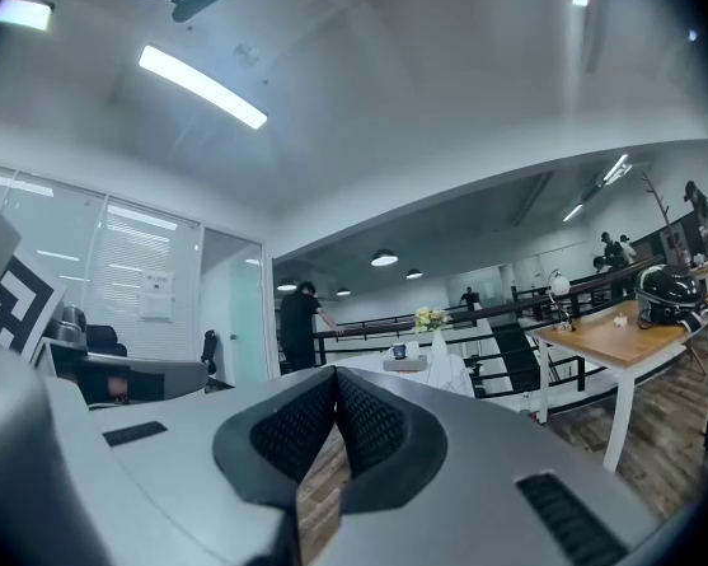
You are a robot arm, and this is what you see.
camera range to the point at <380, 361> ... 4 feet.
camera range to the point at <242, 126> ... 5 feet.
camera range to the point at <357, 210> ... 7 feet.
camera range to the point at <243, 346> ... 8 feet.
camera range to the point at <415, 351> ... 3 feet.
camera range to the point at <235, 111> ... 4 feet.
